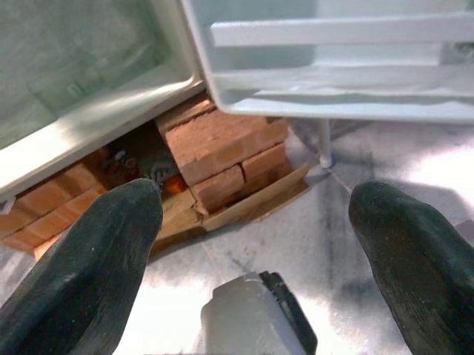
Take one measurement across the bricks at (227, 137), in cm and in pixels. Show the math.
Real size ≈ 10.6 cm
Edge pixels: (214, 110), (239, 162)
Size in pixels = √((239 - 214)² + (162 - 110)²) = 58 px
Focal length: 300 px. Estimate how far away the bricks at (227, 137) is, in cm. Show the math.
Distance from the camera = focal length · real size / size in pixels = 300 · 10.6 / 58 = 54.8 cm
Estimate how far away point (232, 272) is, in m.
0.606
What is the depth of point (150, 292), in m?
0.608
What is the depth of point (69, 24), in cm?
45.6
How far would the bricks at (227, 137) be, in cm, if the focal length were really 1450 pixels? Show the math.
Distance from the camera = focal length · real size / size in pixels = 1450 · 10.6 / 58 = 265.0 cm
